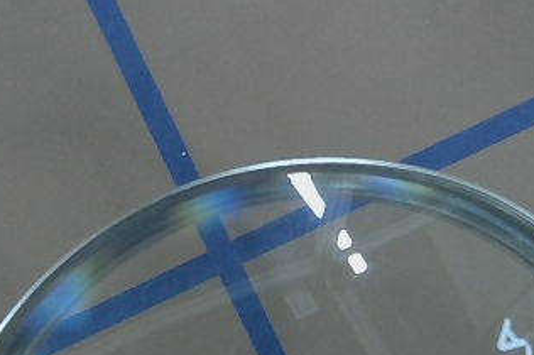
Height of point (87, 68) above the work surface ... 0.0cm
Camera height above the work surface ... 30.7cm
